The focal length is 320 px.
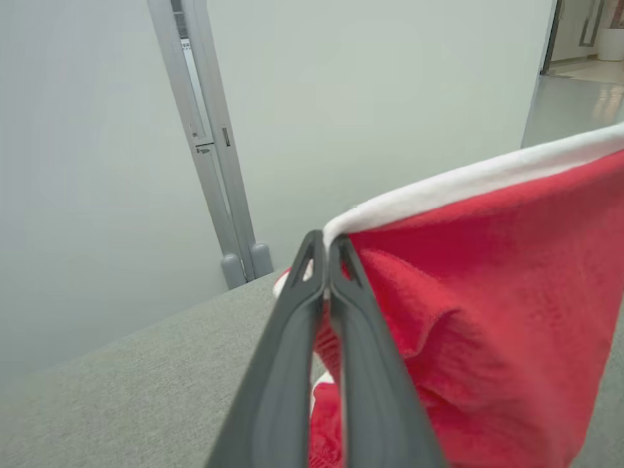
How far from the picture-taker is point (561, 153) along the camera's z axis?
109mm

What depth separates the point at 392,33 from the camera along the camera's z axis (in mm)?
640

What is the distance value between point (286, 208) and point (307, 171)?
93mm

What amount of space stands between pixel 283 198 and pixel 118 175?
0.313 m

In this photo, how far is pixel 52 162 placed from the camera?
1.527 ft

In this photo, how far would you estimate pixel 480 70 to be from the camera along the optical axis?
810 millimetres

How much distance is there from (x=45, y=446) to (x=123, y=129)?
0.423 metres

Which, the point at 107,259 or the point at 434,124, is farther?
the point at 434,124

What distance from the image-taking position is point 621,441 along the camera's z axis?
0.714ft

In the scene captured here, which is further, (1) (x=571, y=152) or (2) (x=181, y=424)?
(2) (x=181, y=424)

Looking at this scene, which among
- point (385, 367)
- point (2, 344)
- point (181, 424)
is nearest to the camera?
point (385, 367)

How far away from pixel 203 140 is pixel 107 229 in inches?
8.88

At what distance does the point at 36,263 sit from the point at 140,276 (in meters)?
0.162

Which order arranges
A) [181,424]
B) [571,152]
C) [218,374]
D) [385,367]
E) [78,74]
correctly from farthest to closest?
1. [78,74]
2. [218,374]
3. [181,424]
4. [571,152]
5. [385,367]

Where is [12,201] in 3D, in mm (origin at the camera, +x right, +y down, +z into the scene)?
(-448, -49, 460)

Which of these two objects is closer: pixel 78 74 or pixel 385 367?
pixel 385 367

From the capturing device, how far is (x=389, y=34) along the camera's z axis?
638mm

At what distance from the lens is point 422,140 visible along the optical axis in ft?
2.697

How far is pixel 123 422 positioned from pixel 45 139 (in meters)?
0.416

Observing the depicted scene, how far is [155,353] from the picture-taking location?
331mm

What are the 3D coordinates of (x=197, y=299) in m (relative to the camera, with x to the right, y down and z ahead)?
(-0.250, 0.144, 0.700)

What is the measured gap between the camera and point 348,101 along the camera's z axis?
66.3 cm

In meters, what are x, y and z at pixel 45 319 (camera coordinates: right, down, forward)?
(-0.477, 0.153, 0.560)
